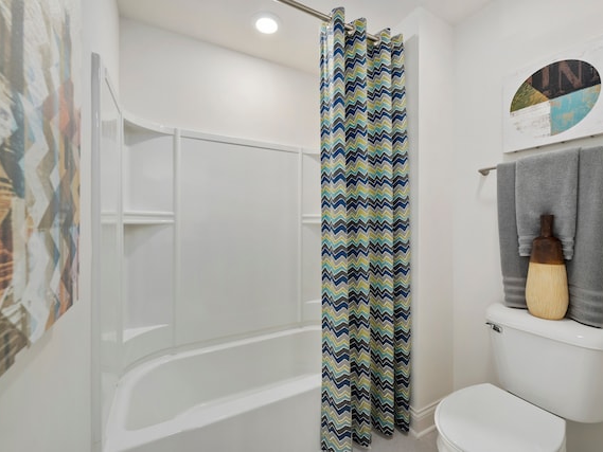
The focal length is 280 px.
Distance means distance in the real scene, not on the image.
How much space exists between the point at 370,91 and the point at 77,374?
5.60 feet

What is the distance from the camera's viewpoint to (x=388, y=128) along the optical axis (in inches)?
60.4

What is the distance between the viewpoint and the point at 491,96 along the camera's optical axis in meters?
1.52

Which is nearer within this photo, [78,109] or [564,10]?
[78,109]

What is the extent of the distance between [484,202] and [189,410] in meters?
2.13

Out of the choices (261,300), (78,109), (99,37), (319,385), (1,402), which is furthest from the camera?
(261,300)

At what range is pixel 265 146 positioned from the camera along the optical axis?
2091 millimetres

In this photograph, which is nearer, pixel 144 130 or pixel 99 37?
pixel 99 37

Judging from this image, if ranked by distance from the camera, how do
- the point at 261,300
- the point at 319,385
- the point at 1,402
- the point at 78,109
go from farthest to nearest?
the point at 261,300 → the point at 319,385 → the point at 78,109 → the point at 1,402

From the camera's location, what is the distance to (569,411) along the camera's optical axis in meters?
1.06

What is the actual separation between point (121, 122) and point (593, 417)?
7.96 feet

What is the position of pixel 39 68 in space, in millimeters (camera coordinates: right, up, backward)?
(-418, 253, -473)

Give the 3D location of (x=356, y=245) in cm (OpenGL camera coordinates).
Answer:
(29, -10, -147)

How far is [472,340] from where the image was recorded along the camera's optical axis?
5.30 ft

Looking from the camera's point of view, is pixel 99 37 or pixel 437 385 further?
pixel 437 385

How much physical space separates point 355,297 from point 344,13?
153cm

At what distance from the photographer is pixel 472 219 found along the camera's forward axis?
162 centimetres

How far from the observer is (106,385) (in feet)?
3.70

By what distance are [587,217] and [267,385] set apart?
6.67 feet

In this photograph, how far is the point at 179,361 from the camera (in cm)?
179

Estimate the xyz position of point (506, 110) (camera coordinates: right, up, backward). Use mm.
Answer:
(1061, 598, -1431)

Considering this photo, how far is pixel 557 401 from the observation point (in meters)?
1.08

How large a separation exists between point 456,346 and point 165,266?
1866 millimetres
